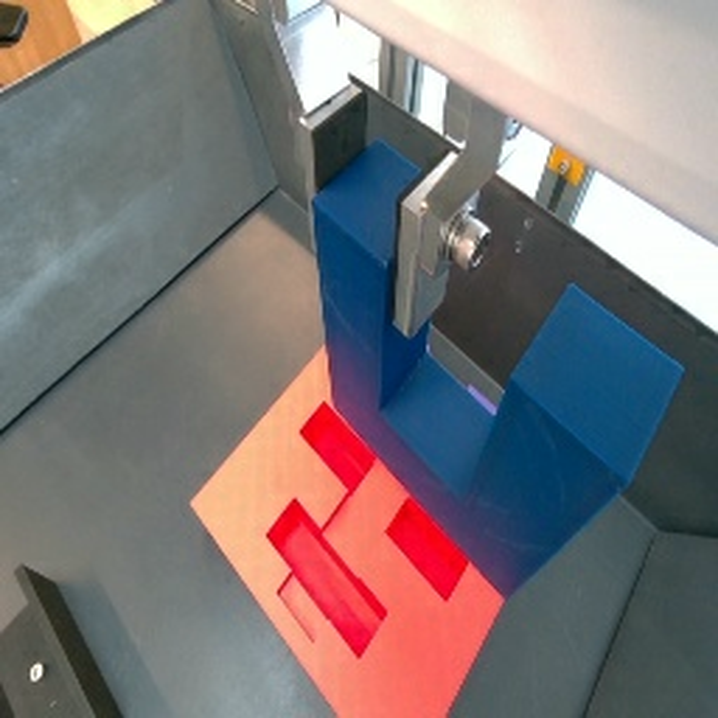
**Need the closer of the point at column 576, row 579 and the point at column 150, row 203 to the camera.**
the point at column 576, row 579

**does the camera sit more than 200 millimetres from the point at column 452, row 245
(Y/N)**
N

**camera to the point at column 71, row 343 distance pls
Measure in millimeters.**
approx. 481 millimetres

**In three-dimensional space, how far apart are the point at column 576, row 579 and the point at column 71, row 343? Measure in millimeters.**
approx. 547 millimetres

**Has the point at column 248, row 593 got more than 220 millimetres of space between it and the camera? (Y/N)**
Y

